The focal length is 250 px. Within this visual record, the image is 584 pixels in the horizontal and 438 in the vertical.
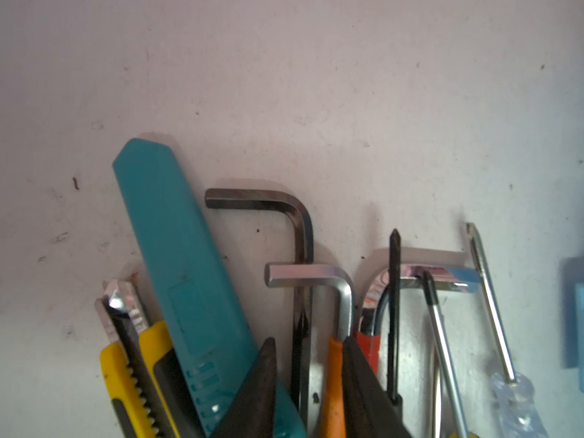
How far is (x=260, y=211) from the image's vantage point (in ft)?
0.361

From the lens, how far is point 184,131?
109 millimetres

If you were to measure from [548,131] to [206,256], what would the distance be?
161mm

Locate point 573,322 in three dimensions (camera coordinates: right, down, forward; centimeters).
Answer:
(13.6, 4.7, 11.0)

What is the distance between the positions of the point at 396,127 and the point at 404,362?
102 millimetres

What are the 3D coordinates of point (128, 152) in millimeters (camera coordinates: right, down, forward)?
(-64, -25, 100)

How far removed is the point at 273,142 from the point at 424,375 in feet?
0.406

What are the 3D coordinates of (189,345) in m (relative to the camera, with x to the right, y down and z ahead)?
(-0.039, 0.045, 0.097)

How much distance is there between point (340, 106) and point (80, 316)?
143 millimetres

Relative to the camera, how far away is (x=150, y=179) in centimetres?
10.0

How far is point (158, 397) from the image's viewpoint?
0.107 metres

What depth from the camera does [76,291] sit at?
0.113 m

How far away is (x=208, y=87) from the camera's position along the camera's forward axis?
0.352ft

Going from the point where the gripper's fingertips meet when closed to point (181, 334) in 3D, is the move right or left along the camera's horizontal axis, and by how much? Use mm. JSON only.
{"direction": "left", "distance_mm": 48}

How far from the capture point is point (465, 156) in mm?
107

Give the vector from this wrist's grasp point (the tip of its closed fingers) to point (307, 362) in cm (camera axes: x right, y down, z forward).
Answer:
(0.2, 1.0, 1.5)

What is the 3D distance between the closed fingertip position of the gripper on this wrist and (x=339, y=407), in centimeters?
3.1

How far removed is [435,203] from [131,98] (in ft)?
0.459

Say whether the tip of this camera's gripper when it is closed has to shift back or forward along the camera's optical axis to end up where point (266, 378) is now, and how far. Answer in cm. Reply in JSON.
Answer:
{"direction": "back", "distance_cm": 2.1}

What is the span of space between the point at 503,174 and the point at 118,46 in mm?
178

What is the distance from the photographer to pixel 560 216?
0.352 feet

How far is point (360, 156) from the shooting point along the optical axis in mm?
108
